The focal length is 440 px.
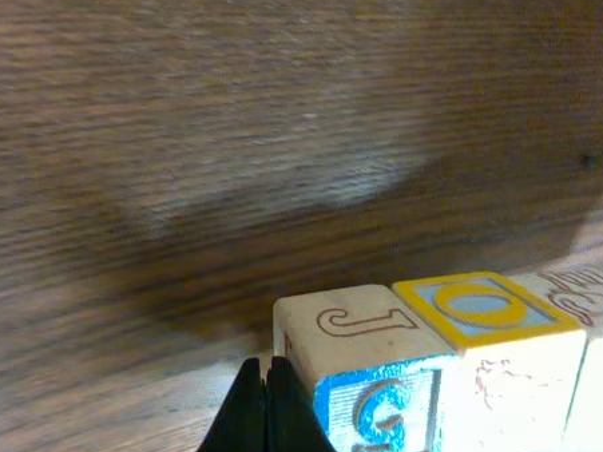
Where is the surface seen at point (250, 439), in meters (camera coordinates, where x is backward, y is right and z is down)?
(-0.063, -0.008, 0.031)

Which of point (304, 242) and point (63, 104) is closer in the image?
point (63, 104)

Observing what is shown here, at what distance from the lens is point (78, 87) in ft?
0.237

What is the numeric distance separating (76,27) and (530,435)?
0.121m

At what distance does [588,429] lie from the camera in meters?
0.103

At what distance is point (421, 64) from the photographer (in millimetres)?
107

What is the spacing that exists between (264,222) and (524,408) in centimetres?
6.8

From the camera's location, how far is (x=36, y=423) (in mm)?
84

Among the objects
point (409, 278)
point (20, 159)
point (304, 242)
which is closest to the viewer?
point (20, 159)

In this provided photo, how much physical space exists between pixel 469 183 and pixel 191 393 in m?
0.094

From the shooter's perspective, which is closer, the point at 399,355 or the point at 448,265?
the point at 399,355

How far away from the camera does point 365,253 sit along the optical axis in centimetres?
11.5

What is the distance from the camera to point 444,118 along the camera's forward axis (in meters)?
0.115

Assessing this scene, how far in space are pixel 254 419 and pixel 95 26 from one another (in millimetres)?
70

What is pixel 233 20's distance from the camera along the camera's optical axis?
82 millimetres

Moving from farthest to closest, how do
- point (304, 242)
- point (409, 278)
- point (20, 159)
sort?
point (409, 278) → point (304, 242) → point (20, 159)

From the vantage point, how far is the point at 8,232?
2.86 inches

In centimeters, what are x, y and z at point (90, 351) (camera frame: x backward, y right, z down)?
(-8.6, -4.3, 2.6)

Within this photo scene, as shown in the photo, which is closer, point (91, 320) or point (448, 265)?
point (91, 320)

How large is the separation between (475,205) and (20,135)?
0.116 meters

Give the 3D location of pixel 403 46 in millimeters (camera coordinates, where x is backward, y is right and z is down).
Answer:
(-103, 24, -42)

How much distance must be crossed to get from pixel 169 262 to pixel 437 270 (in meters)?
0.080

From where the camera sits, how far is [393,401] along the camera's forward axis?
0.272 feet
